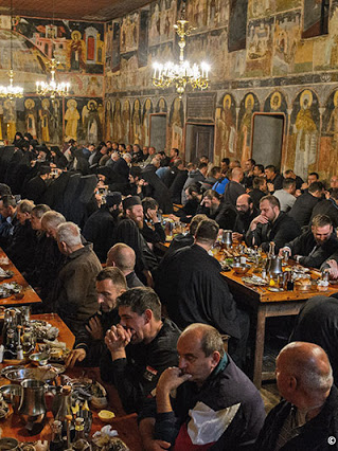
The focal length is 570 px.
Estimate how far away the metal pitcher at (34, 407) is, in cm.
333.2
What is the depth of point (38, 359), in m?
4.242
